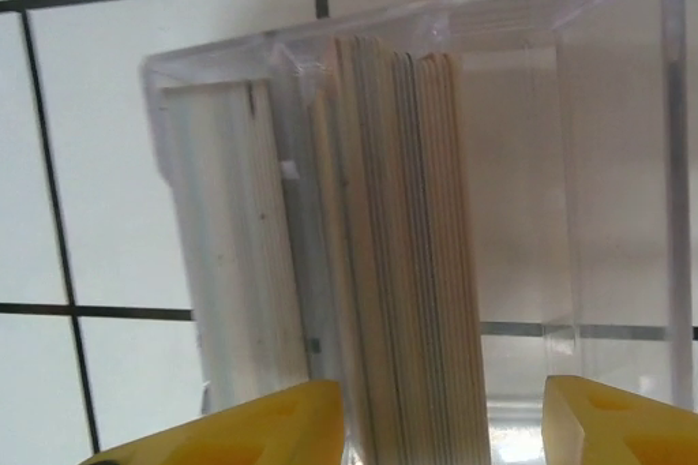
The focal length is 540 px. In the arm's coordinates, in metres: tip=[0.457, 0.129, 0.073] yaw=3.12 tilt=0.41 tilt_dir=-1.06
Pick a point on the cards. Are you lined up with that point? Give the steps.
Cards: pixel (404, 285)
Going straight down, the gripper lands at: (442, 406)
Gap right in the picture: about -0.004 m
Gap up in the picture: about 0.024 m
Picture right, in the arm's axes = (cos(yaw), sin(yaw)) = (cos(3.12), sin(3.12)) = (-1.000, 0.022)
Picture up, in the arm's axes = (-sin(yaw), cos(yaw)) = (-0.022, -1.000)
Move = gap right * picture right + gap up * picture up = -0.004 * (-1.000, 0.022) + 0.024 * (-0.022, -1.000) = (0.003, -0.024) m
Target = tip + move = (0.457, 0.129) + (0.003, -0.024) = (0.460, 0.105) m
Distance to move = sqrt(0.003^2 + (-0.024)^2) = 0.024 m
Lined up (within 0.02 m)? 0.024 >= 0.02, so no
